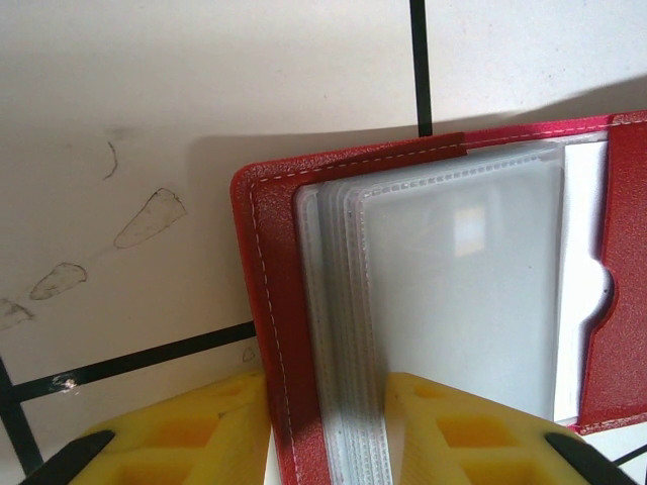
Along the camera's viewing axis, the surface at 133,316 is eighty-three millimetres out.
From the look of it, the surface at 149,305 is eighty-four millimetres from the camera.
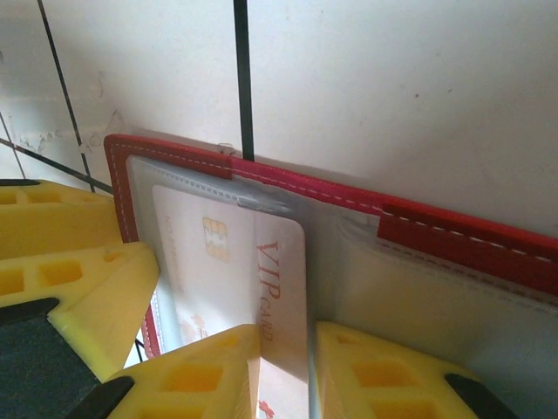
Along the camera's viewing axis, the surface at 429,232 is sixty-two millimetres out.
From the look of it, the surface at 284,50 is seventy millimetres from the camera.
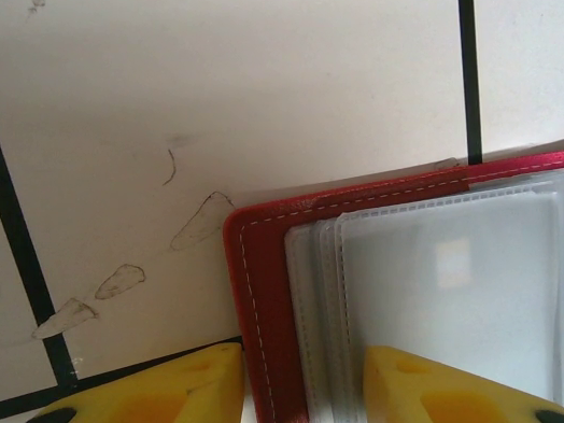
Along the camera's viewing axis, the surface at 128,121 is eighty-two millimetres out.
From the look of it, the surface at 511,17 is ninety-five millimetres from the camera.
